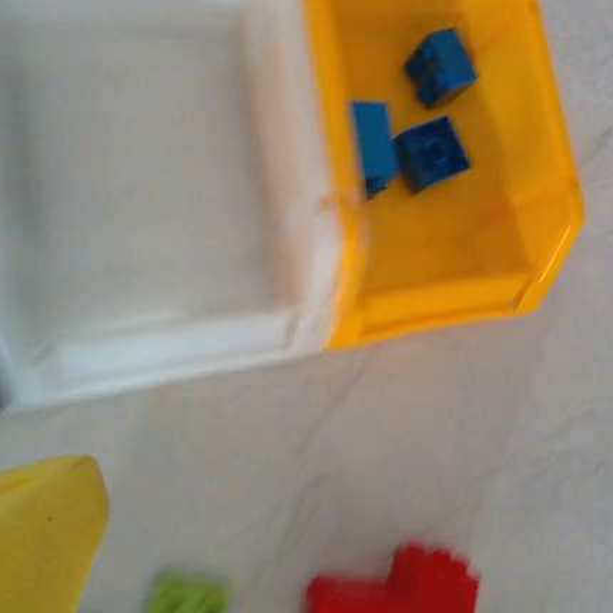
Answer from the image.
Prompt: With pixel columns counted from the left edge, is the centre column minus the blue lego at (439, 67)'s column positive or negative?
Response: negative

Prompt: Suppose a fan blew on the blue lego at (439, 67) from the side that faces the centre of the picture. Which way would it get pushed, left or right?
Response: right

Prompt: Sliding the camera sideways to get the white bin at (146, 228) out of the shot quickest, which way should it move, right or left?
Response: right

